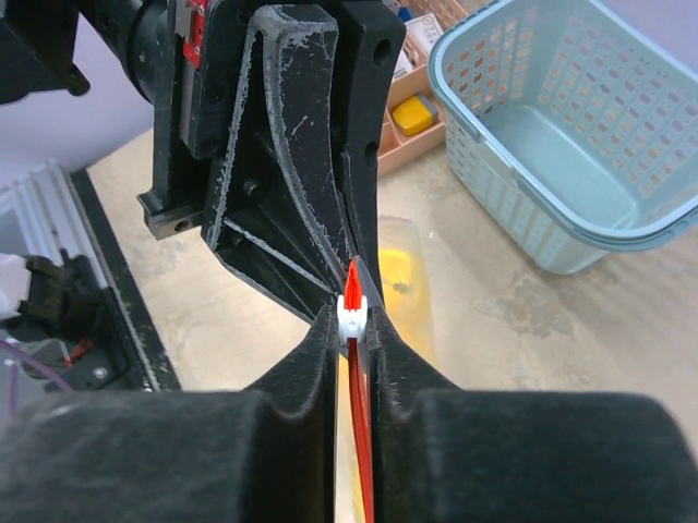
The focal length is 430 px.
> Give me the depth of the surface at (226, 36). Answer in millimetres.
107 millimetres
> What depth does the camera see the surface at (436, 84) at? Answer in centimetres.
43.7 centimetres
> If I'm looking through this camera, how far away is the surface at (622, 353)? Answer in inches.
19.0 inches
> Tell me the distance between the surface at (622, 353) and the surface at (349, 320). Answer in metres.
0.470 metres
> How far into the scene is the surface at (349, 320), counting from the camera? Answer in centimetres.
13.4 centimetres
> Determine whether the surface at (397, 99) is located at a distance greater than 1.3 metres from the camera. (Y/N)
N
